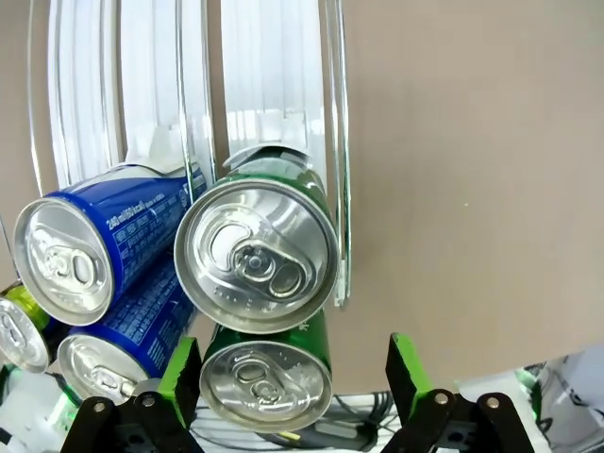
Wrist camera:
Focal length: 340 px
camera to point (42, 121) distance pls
21.6 centimeters
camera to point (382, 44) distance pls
20.4 centimeters
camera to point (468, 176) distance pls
23.5 centimeters
